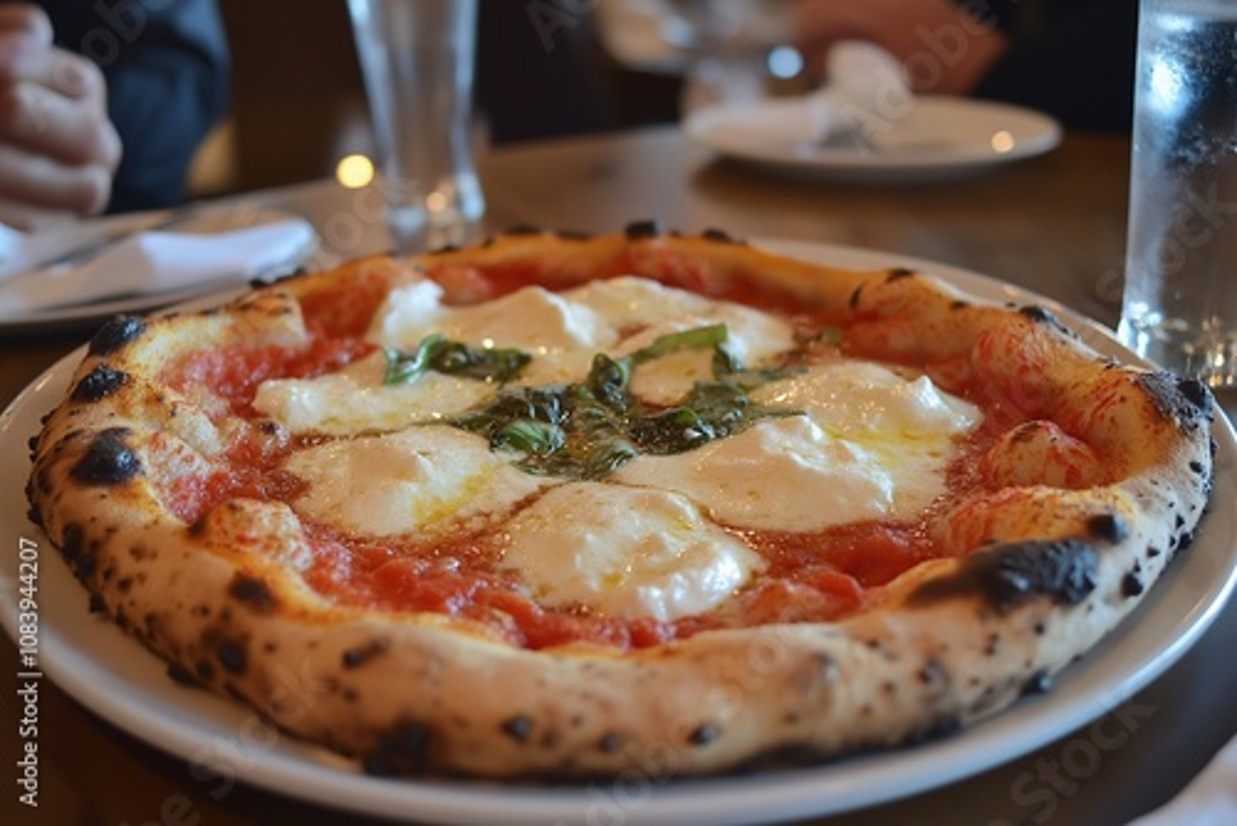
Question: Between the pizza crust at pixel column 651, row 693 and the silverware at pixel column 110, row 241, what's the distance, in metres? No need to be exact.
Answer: Approx. 0.42 m

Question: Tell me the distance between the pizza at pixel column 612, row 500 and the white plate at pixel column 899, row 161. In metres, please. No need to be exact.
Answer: Approx. 0.43 m

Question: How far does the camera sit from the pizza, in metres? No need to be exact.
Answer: Approx. 0.61 m

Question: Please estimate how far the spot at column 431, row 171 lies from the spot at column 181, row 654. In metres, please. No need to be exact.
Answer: Approx. 0.45 m

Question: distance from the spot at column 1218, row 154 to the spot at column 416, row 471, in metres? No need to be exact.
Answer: Approx. 0.29 m

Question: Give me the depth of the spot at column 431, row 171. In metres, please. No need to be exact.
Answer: Approx. 0.96 m

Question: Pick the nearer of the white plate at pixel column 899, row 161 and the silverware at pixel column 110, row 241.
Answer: The silverware

